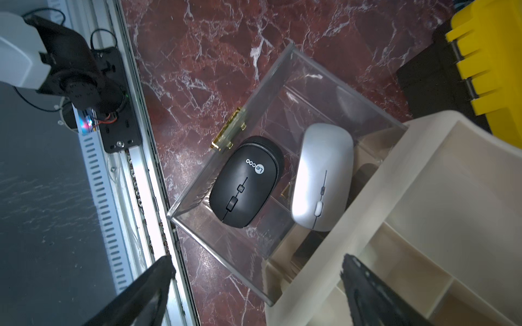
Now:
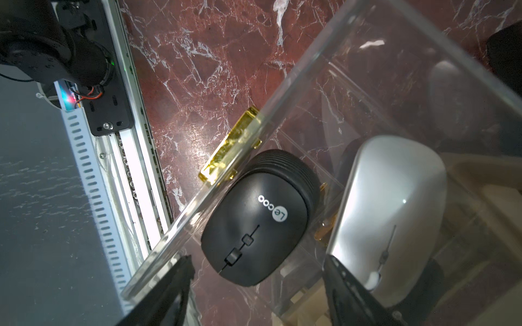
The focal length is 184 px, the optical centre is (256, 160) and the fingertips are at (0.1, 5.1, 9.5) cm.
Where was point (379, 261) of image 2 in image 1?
[320, 193]
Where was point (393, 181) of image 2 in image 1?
[323, 145]
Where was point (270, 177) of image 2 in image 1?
[252, 148]
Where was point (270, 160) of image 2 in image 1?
[251, 139]
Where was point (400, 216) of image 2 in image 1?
[329, 165]
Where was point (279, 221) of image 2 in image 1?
[259, 173]
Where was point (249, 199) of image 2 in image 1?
[240, 162]
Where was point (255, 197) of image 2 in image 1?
[244, 160]
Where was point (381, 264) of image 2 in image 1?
[322, 195]
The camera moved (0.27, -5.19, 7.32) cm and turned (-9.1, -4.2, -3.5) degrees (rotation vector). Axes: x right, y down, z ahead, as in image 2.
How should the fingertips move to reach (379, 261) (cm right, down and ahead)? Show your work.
Same point in image 1: (320, 193)
Lens distortion: small
Corrected for the turn = (320, 193) rotated by (9.1, 4.2, 3.5) degrees = (333, 168)
Disparity in y = 168 - 261 = -93 px
Pixels from centre = 168 - 160 = 8 px
Depth = (focal length * move down - pixels from centre * move ahead) / disparity = (184 * (-5.19) - 8 * 7.32) / (-93) = (-954.96 - 58.56) / (-93) = -1013.52 / (-93) = 10.9 cm
Right of the camera ≈ 7.3 cm
Down from the camera ≈ 5.6 cm
From the fingertips = (right, down, depth) - fingertips = (7.3, 5.6, 10.9) - (0.1, 5.1, 9.5) = (7.2, 0.5, 1.4) cm
Would closing now pinch that exact spot? no
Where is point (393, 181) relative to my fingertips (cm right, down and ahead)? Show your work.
Same point in image 1: (323, 145)
Lens distortion: small
Corrected for the turn = (323, 145) rotated by (9.1, 4.2, 3.5) degrees = (342, 119)
Disparity in y = 119 - 181 = -62 px
Pixels from centre = 119 - 160 = -41 px
Depth = (focal length * move down - pixels from centre * move ahead) / disparity = (184 * (-5.19) - (-41) * 7.32) / (-62) = (-954.96 - (-300.12)) / (-62) = -654.84 / (-62) = 10.6 cm
Right of the camera = (x - centre x) * depth / focal length = (393 - 256) * 10.6 / 184 = 7.9 cm
Down from the camera = (y - centre y) * depth / focal length = (181 - 160) * 10.6 / 184 = 1.2 cm
From the fingertips = (right, down, depth) - fingertips = (7.9, 1.2, 10.6) - (0.1, 5.1, 9.5) = (7.8, -3.9, 1.1) cm
Would closing now pinch that exact spot? no
